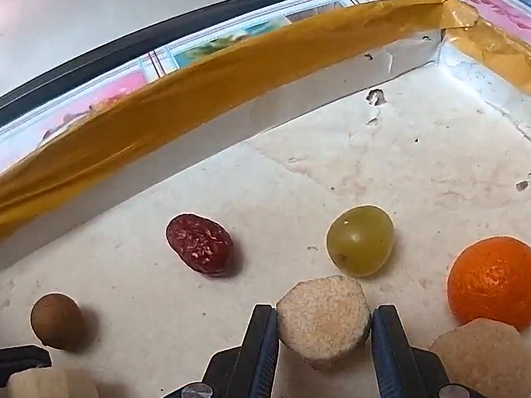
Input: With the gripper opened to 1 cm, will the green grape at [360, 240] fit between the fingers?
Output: No.
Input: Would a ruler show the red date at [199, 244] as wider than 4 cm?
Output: No.
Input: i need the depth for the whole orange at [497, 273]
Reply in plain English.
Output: About 11.7 cm from the camera.
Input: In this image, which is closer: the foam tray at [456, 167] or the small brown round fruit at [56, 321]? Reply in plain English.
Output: I'd say the small brown round fruit.
